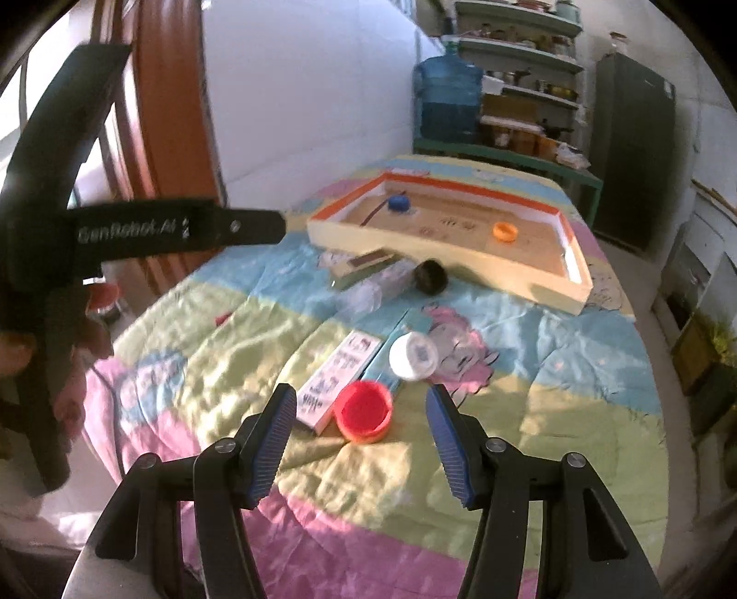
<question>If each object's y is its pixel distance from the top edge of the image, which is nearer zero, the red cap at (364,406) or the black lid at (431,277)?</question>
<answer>The black lid.</answer>
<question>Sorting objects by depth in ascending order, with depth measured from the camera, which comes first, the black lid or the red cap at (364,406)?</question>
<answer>The red cap.</answer>
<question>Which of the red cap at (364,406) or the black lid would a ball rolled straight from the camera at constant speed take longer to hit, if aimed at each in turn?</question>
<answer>The black lid.</answer>
